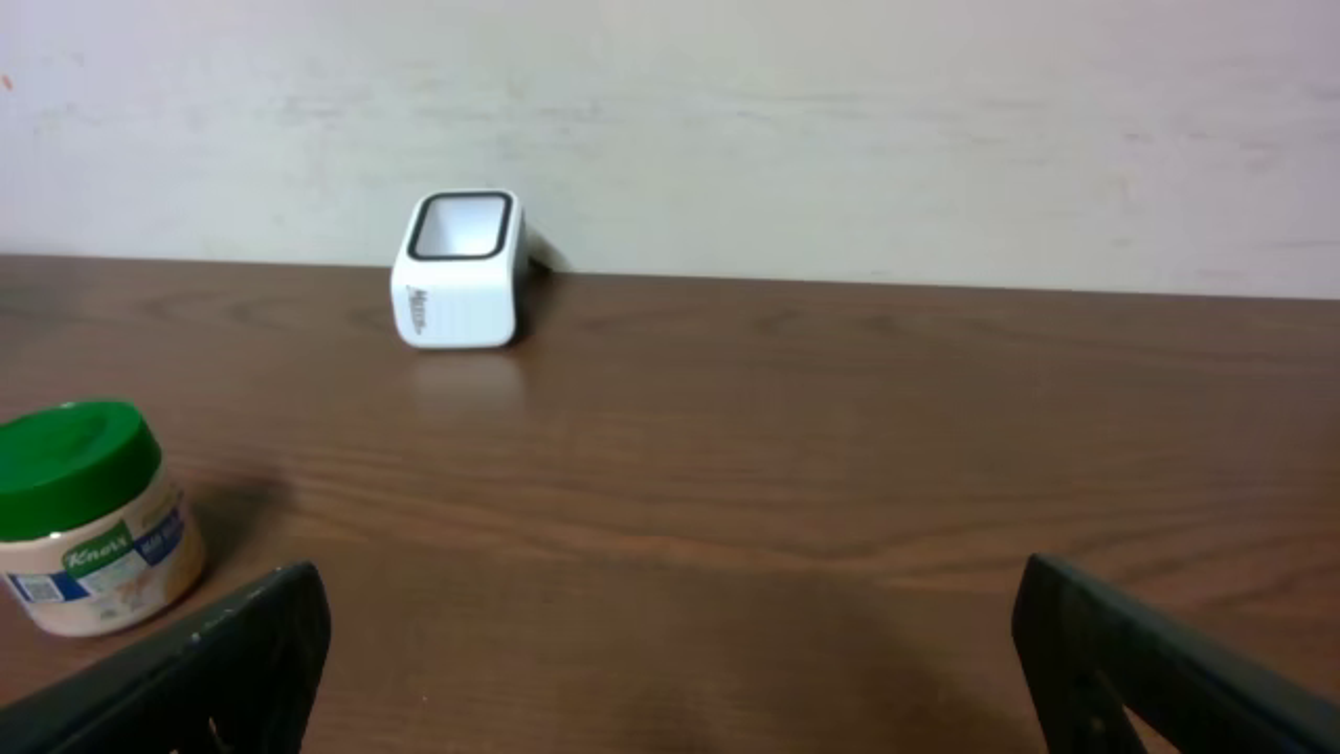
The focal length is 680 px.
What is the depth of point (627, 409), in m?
0.437
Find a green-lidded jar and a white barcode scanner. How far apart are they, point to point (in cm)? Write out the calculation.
Green-lidded jar: pixel (99, 535), depth ≈ 27.0 cm
White barcode scanner: pixel (457, 271), depth ≈ 47.7 cm
Gap across the image ≈ 15.9 cm
Depth gap = 47.7 − 27.0 = 20.7 cm
Distance = √(gap across the image² + depth gap²) = √(15.9² + 20.7²) = 26.1 cm
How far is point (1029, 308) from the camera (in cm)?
54.7
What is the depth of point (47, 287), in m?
0.619
